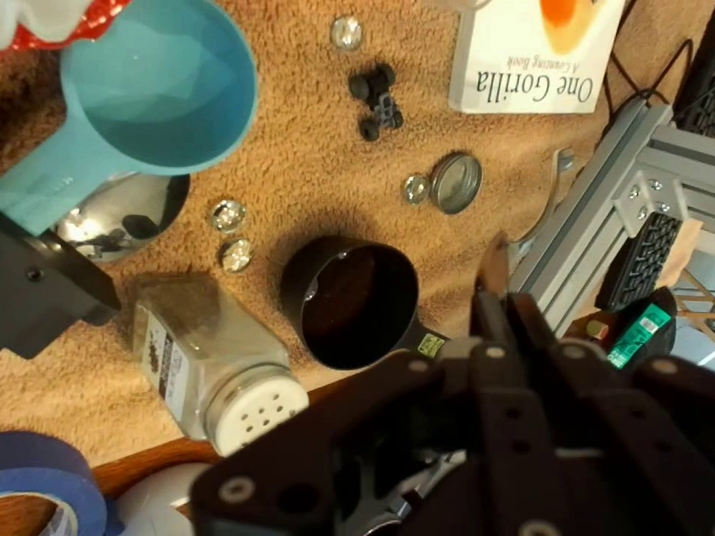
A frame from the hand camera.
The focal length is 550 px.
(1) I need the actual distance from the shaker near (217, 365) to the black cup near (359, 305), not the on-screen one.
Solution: Just about 16.3 cm.
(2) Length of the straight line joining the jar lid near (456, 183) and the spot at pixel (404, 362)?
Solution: The distance is about 27.8 cm.
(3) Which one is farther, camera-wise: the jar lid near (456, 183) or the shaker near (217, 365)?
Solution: The jar lid.
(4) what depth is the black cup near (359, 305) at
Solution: About 37.4 cm from the camera.
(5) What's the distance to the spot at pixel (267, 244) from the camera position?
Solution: About 31.3 cm.
